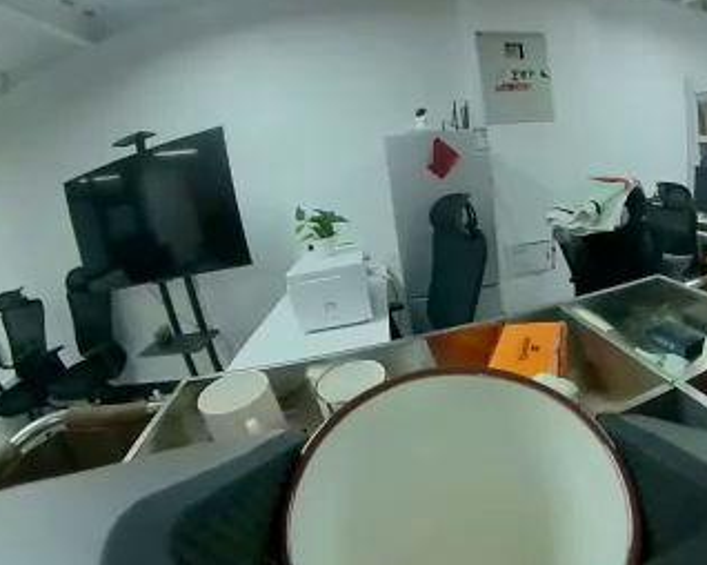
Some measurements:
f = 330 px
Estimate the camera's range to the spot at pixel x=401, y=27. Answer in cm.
I'd estimate 178.0 centimeters.
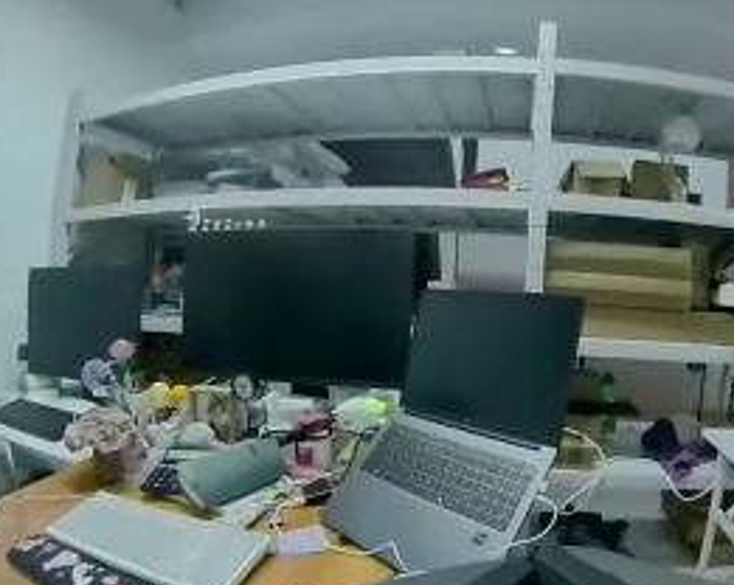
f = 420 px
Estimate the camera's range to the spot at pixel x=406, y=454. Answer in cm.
I'd estimate 70.3 centimeters.
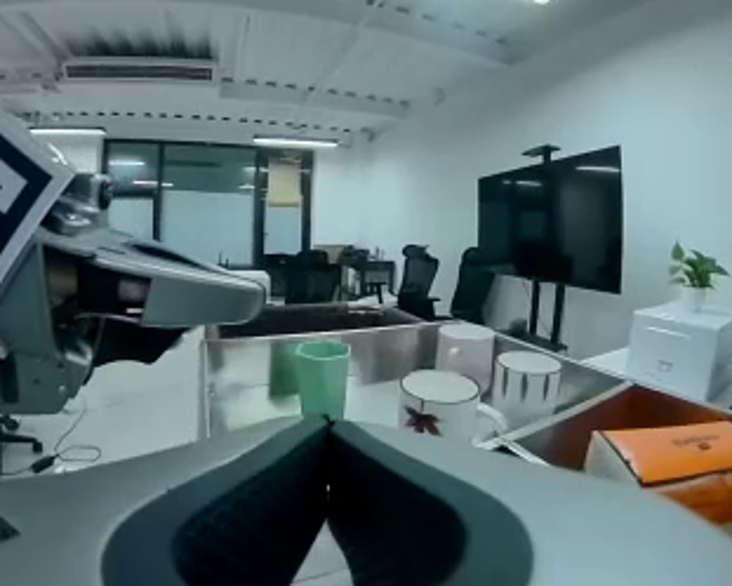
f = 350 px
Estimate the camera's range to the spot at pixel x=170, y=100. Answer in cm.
I'd estimate 330.1 centimeters.
